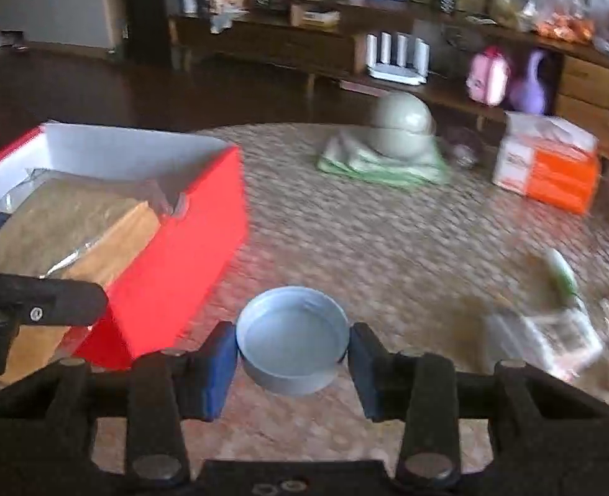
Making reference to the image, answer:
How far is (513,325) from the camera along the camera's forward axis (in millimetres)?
334

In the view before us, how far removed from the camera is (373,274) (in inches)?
17.67

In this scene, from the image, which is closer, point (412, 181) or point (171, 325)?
point (171, 325)

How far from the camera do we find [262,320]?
0.494ft

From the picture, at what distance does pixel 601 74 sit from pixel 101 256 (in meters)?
1.65

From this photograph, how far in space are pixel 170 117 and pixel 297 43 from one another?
2.230 feet

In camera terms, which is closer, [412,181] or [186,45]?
[412,181]

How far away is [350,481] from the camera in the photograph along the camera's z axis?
0.06m

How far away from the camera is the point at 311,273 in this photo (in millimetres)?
451

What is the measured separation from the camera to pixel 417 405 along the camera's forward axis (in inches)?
3.05

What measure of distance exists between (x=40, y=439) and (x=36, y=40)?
4449 mm

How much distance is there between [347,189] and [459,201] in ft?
0.46

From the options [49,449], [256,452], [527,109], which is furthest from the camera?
[527,109]

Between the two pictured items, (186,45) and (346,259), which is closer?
(346,259)

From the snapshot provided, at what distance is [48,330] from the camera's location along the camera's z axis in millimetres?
164

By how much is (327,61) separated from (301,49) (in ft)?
0.46

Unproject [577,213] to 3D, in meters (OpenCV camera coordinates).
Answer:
(0.353, -0.041, 0.524)

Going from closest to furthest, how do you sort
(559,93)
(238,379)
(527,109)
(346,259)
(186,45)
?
(238,379) → (346,259) → (559,93) → (527,109) → (186,45)

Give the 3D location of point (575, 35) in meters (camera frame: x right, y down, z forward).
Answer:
(1.003, -0.763, 1.364)

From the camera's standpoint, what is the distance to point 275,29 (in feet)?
6.53

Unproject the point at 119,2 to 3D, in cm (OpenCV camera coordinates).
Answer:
(-124.6, -163.9, 263.6)

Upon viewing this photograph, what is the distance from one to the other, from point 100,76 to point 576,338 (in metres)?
2.94

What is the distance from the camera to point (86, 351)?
0.34 m
